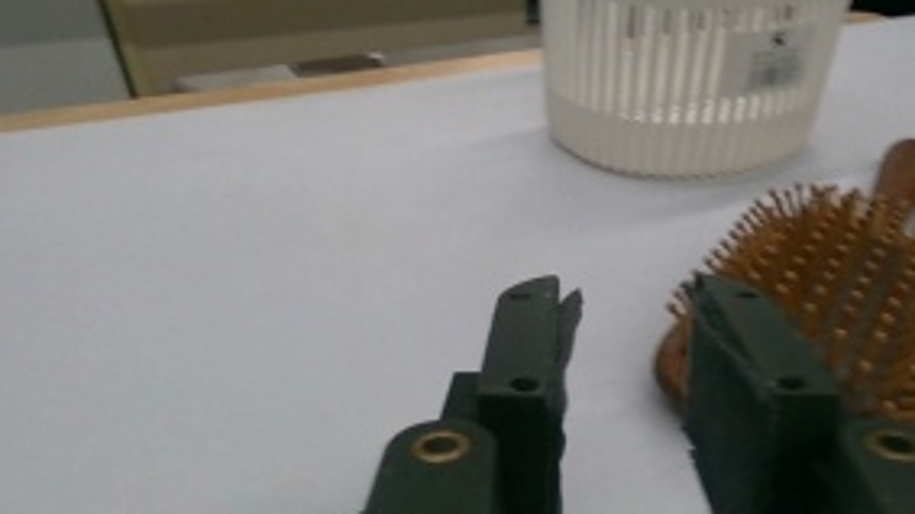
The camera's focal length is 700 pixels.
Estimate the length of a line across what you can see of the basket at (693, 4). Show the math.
Physical span: about 13.8 cm
Edge pixels: (544, 42), (835, 42)
Span in pixels = 835 - 544 = 291 px
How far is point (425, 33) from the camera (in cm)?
149.4
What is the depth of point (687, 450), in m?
0.20
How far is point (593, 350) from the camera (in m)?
0.24
